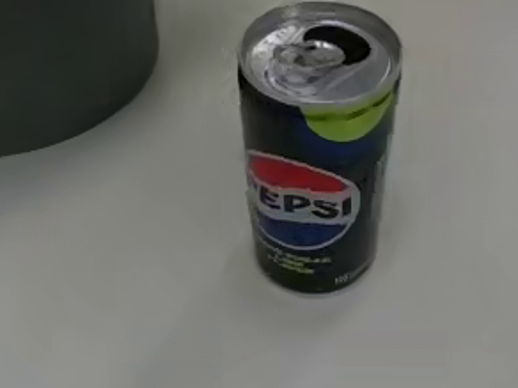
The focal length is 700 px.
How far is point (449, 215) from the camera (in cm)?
31.1
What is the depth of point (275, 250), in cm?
26.5
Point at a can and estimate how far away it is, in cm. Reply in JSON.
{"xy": [316, 101], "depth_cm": 20.5}
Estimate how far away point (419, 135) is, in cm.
34.2
